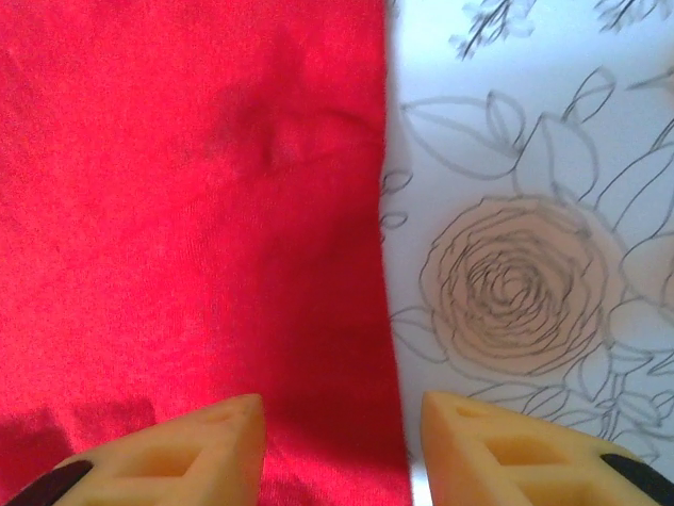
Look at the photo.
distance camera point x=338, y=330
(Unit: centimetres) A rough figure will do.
Depth: 10 centimeters.
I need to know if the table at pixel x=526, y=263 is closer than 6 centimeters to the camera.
no
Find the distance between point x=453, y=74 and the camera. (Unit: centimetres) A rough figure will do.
It's roughly 8 centimeters from the lens.
